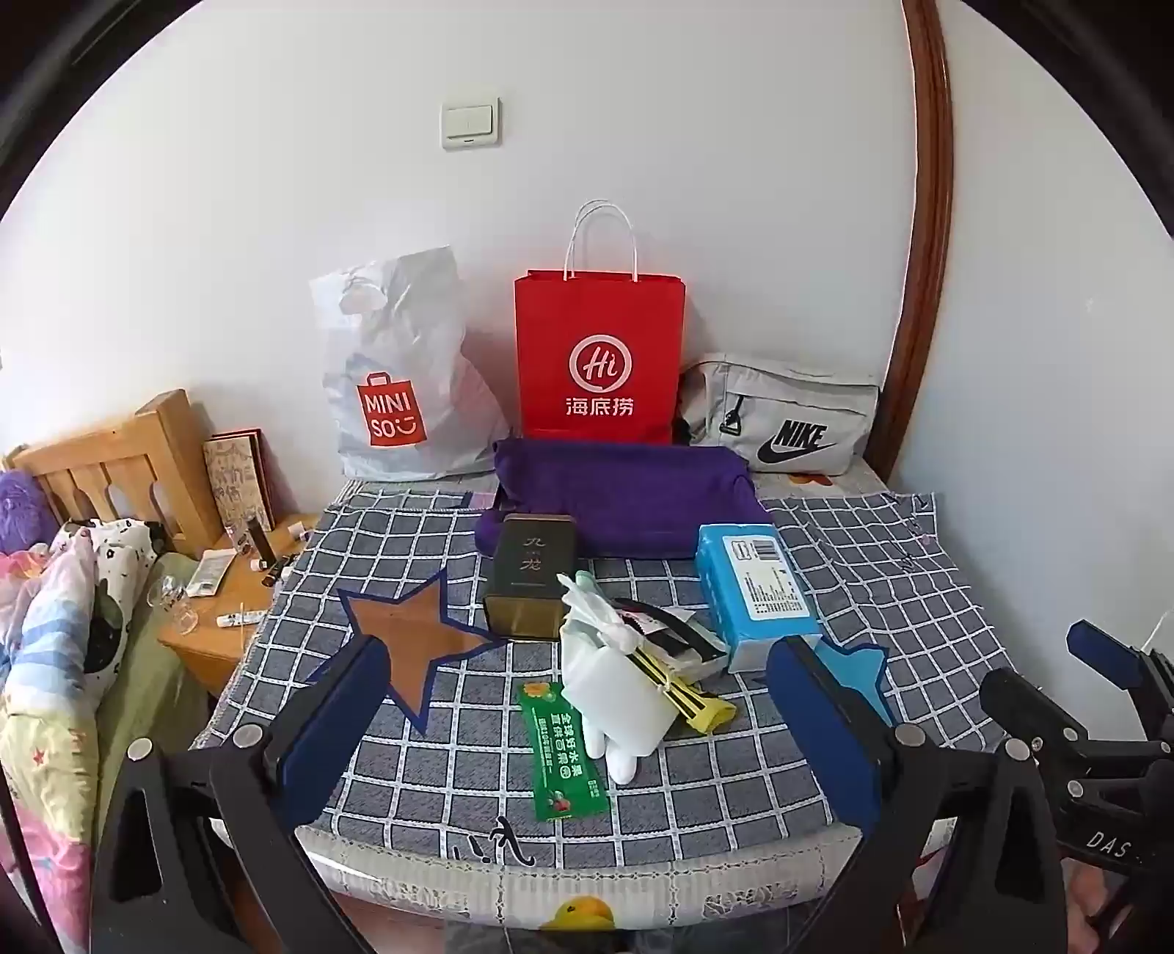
Pulled directly away from the camera, would the grey Nike pouch lead the way ahead of the green sachet near (x=562, y=749)?
1. no
2. yes
2
Is it correct to say that the grey Nike pouch sits farther from the camera than the white soft toy?
1. no
2. yes
2
To centre the MINISO plastic bag near (x=400, y=375), which direction would be counterproductive to pan, left or right?
1. left
2. right
2
Moving the center of a region of interest from the grey Nike pouch over to the green sachet near (x=562, y=749), is the horizontal move to the left or right?
1. right
2. left
2
If I flick the MINISO plastic bag near (x=400, y=375) sideways toward whichever left-or-right border of the image is farthest, does it go left or right?
1. left
2. right
2
Starting at the middle of the photo, does the path to the grey Nike pouch head away from or towards the right border?
1. towards
2. away from
1
